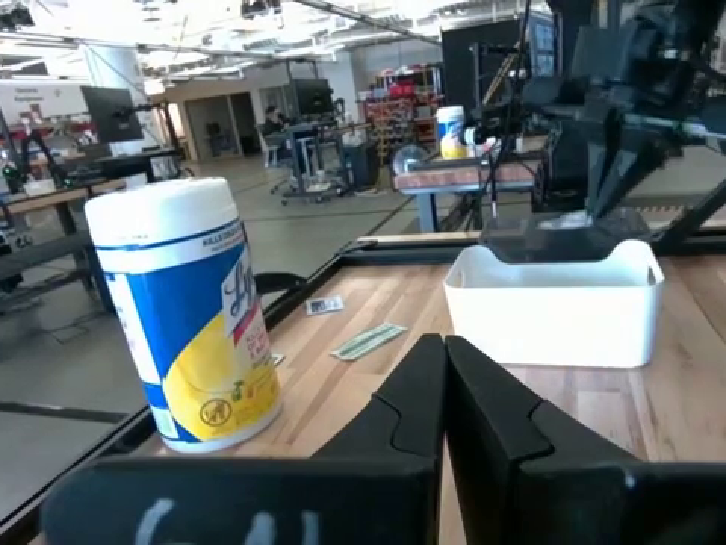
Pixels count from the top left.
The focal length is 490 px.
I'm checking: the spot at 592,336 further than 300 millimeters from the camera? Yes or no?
Yes

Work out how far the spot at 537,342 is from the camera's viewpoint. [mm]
Depth: 424 millimeters.

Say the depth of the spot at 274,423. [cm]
I'd estimate 43.4 centimeters.

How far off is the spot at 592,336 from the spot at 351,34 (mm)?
roughly 5180 millimeters

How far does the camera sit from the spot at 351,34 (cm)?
That's 495.7 centimeters.

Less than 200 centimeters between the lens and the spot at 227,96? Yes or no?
No

